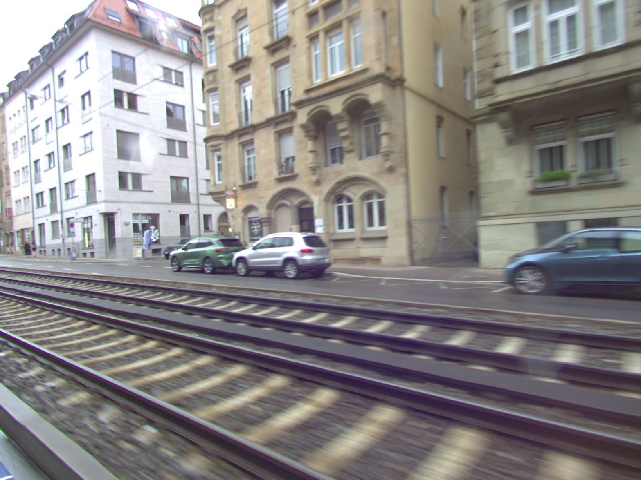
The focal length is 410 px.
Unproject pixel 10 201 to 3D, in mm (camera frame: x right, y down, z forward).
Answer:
(-40696, -4892, 51126)

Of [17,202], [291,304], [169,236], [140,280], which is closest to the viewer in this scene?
[291,304]

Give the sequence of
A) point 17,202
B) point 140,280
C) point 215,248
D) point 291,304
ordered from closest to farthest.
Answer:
point 291,304 → point 140,280 → point 215,248 → point 17,202

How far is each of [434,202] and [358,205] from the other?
3599mm

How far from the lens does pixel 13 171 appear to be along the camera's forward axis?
1946 inches

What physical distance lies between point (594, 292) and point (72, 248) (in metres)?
41.4

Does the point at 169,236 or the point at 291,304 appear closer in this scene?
the point at 291,304

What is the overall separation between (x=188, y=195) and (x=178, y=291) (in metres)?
31.4

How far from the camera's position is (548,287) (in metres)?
9.87

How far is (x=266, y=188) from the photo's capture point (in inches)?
859

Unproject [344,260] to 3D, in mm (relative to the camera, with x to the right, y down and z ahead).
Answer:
(1079, 945, 18965)

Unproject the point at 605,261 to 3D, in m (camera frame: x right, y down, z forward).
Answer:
(6.11, 0.45, 9.20)

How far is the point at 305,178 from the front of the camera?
20.1 meters

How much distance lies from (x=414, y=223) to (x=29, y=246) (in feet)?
142

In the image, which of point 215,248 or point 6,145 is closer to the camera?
point 215,248

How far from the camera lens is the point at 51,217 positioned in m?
41.0

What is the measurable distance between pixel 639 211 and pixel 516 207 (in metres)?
3.26

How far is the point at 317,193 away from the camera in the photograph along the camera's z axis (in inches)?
774

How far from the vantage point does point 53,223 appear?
1618 inches

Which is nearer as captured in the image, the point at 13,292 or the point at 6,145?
the point at 13,292

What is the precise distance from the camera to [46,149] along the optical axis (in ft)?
136

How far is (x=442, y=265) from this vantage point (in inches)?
643

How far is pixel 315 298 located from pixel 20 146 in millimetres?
54410
